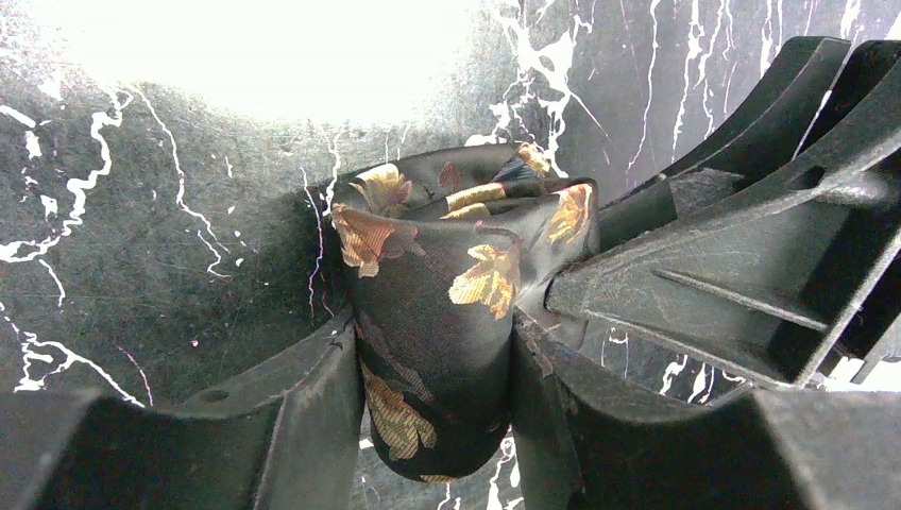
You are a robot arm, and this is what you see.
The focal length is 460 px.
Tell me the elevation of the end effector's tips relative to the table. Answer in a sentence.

The drop is 32 millimeters.

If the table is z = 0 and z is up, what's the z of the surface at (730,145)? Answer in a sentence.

It's 58 millimeters up.

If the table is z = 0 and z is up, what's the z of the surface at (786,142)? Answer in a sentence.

It's 69 millimeters up.

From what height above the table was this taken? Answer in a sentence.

The camera is at 151 millimeters.

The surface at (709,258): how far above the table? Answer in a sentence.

It's 74 millimeters up.

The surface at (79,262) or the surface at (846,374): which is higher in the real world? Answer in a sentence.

The surface at (846,374) is higher.

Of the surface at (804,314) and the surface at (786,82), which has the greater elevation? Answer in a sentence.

The surface at (804,314) is higher.

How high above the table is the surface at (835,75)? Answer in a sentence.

Its height is 75 millimeters.

